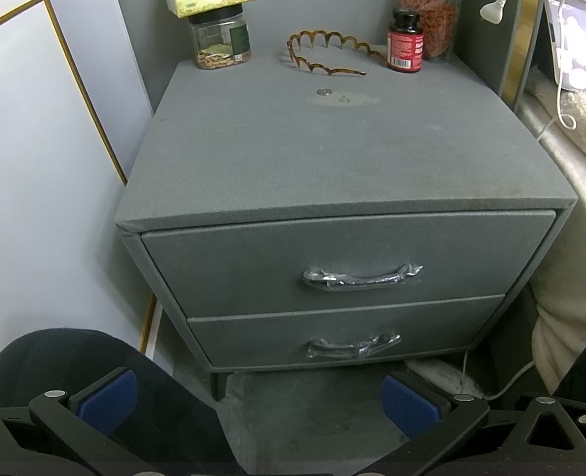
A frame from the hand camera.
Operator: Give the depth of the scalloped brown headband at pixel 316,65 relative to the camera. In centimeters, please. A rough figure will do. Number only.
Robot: 52
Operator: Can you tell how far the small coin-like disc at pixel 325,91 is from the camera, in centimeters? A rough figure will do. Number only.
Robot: 49
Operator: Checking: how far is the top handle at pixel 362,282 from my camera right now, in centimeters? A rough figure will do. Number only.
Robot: 44
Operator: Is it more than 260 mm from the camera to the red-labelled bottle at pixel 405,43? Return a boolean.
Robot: True
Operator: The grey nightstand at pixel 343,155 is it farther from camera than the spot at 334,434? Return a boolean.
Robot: False
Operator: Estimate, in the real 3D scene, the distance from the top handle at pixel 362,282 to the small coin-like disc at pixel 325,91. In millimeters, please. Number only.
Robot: 258
